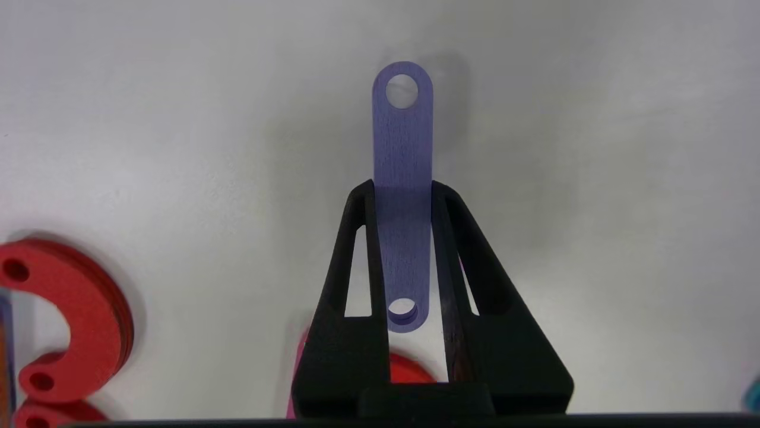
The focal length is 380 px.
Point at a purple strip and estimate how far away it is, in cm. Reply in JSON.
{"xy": [402, 125], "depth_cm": 11.2}
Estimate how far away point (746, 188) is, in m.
0.140
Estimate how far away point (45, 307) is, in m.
0.156
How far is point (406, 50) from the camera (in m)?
0.129
